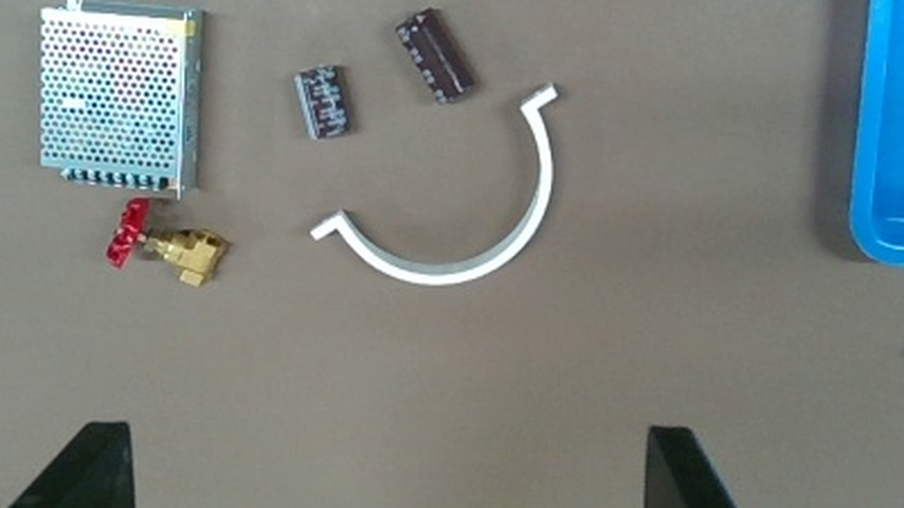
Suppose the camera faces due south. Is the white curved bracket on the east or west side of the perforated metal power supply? west
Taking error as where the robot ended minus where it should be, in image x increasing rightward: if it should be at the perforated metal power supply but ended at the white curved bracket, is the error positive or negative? positive
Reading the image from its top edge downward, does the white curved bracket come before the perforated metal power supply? no
